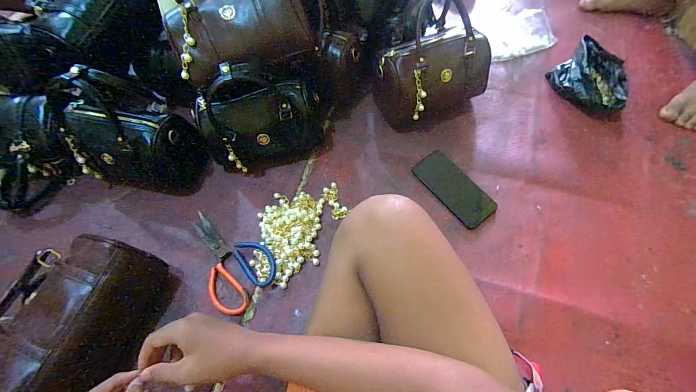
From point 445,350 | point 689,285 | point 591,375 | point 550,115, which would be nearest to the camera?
point 445,350

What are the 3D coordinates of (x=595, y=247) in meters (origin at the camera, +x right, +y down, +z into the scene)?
(0.456, 0.095, 0.593)

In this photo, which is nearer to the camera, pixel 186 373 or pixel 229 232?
pixel 186 373

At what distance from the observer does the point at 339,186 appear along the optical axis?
0.650m

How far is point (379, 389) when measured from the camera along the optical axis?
322 mm

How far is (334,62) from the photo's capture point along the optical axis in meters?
0.663

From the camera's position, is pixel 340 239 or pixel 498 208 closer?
pixel 340 239

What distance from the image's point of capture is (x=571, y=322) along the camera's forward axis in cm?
53.0

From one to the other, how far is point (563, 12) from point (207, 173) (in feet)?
3.411

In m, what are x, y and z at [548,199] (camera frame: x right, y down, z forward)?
(0.392, 0.007, 0.626)

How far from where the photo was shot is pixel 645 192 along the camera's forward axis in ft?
2.109

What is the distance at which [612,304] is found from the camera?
0.547 metres

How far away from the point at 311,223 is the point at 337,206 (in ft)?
0.200

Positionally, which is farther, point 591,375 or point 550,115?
point 550,115

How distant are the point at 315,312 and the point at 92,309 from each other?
343 millimetres

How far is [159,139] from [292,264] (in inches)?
13.51

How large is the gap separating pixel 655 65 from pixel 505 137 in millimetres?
491

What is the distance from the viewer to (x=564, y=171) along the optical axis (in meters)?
0.656

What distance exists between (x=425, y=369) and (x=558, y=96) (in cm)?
71.8

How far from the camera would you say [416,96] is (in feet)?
2.098

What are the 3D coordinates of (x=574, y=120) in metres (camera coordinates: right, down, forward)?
(0.502, -0.168, 0.711)

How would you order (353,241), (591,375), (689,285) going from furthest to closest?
(689,285) → (591,375) → (353,241)

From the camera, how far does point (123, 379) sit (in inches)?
14.92
